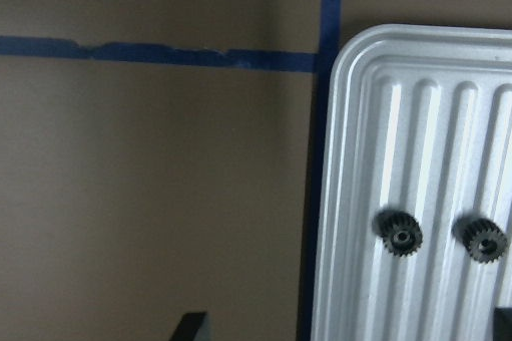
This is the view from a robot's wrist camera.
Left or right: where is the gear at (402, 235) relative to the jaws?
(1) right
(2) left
1
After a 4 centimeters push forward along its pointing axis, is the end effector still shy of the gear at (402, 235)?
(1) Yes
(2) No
1
